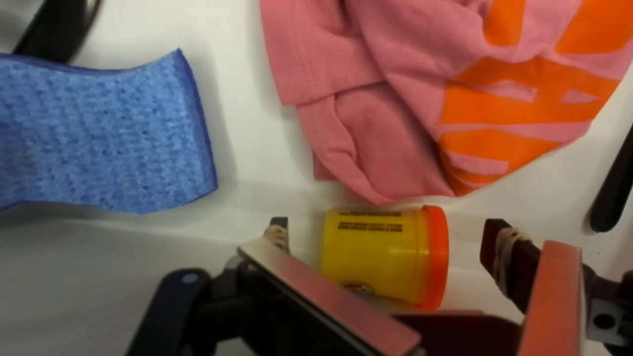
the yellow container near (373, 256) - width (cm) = 5.7
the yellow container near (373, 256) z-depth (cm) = 16.6
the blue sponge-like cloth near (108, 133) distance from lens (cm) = 15.5
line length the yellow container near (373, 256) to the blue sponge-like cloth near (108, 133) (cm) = 12.7
